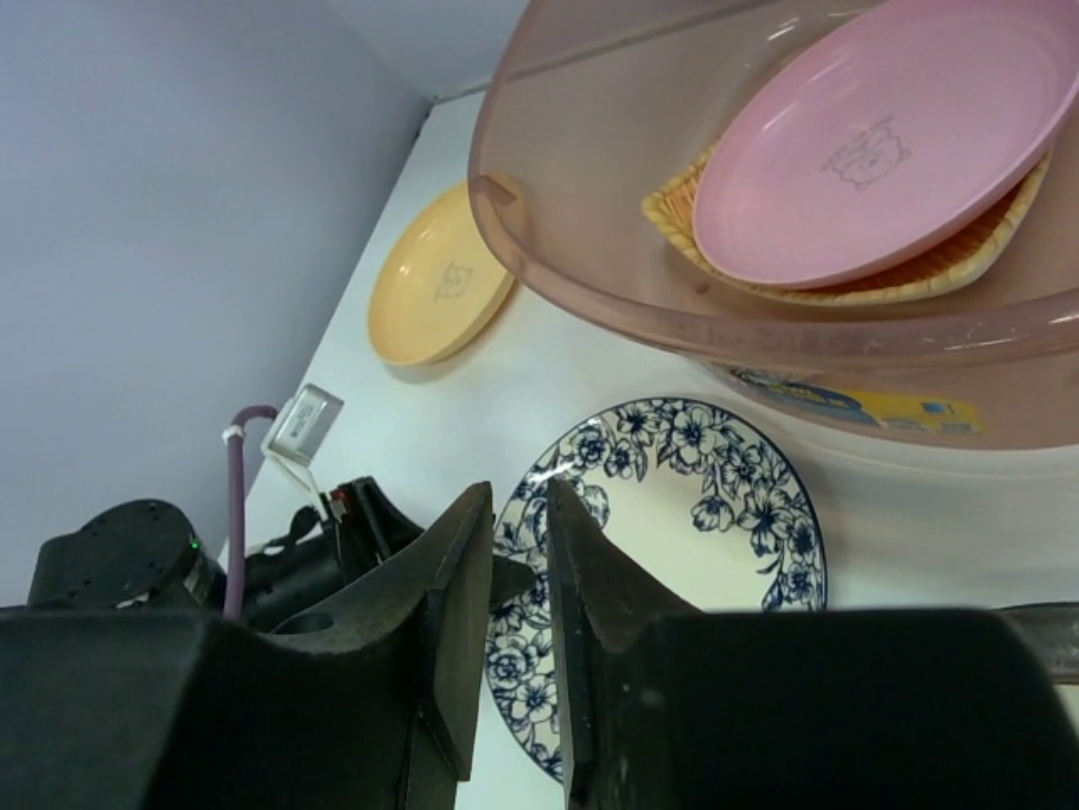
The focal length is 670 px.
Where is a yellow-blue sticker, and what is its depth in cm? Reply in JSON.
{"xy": [894, 412], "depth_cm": 25.8}
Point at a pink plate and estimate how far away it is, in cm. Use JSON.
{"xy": [885, 139], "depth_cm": 33.3}
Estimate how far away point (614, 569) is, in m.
0.09
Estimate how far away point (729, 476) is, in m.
0.36
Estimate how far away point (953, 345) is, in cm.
17.1
